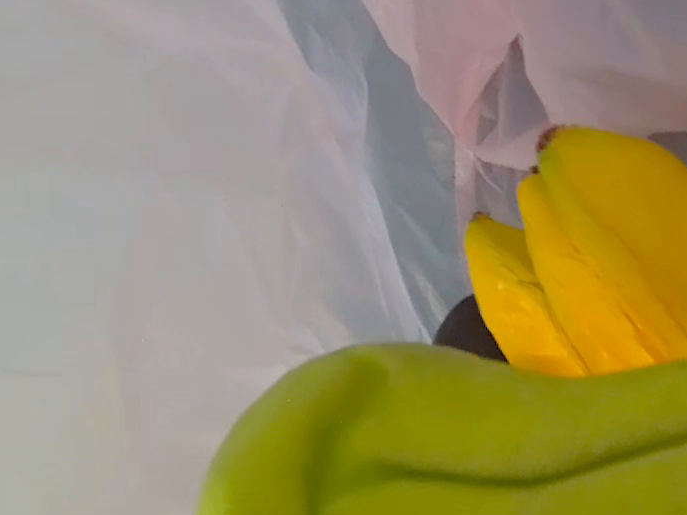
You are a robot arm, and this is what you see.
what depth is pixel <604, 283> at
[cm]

Its depth is about 13.8 centimeters.

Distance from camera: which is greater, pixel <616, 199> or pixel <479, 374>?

Pixel <616, 199> is deeper.

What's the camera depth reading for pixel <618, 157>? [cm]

Its depth is about 13.7 centimeters.

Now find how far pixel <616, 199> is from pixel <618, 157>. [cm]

roughly 0.9 centimeters

